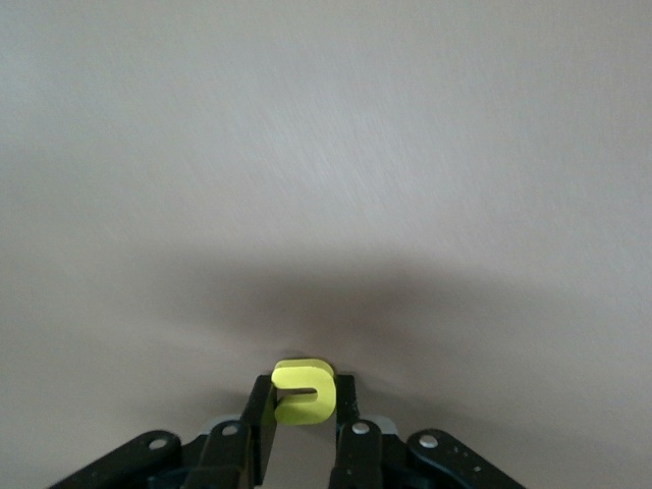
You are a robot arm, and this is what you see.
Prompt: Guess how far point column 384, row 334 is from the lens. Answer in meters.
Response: 0.161m

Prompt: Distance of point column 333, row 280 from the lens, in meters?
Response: 0.161m

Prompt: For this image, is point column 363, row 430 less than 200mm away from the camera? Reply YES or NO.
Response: YES

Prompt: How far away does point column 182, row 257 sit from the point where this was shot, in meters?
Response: 0.164m

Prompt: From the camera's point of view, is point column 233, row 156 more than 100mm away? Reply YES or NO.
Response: YES

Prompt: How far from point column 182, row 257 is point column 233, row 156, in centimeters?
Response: 4.7cm

